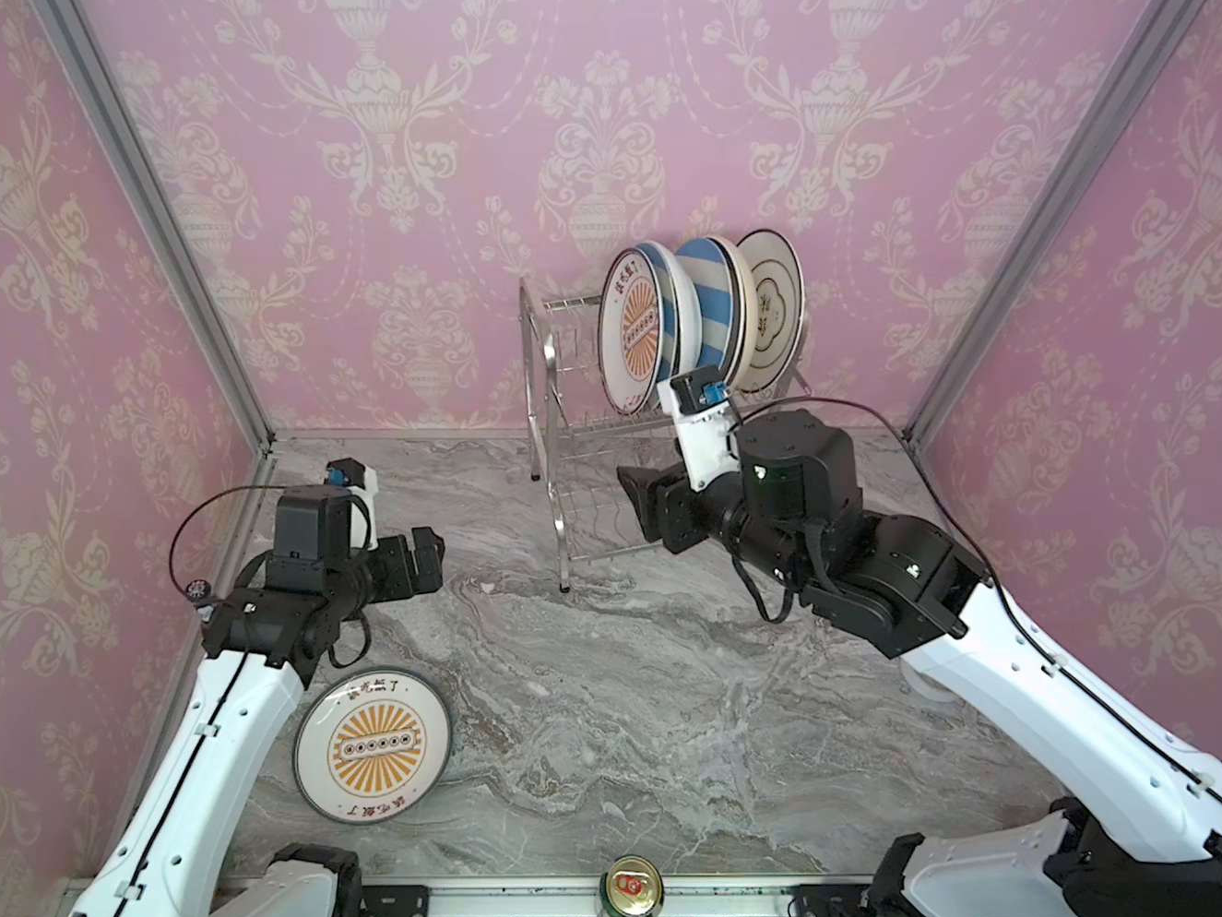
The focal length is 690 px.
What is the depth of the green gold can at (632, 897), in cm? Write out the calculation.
True size ≈ 6.7 cm
Edge pixels: (598, 897), (666, 897)
Size in the image = 666 - 598 = 68 px
Depth = focal length · true size / size in the image = 690 · 6.7 / 68 = 68.0 cm
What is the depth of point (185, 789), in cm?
43.5
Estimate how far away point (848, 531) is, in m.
0.47
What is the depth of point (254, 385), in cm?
119.5
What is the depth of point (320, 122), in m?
0.86
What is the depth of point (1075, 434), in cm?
91.0
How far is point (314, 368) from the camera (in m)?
1.17
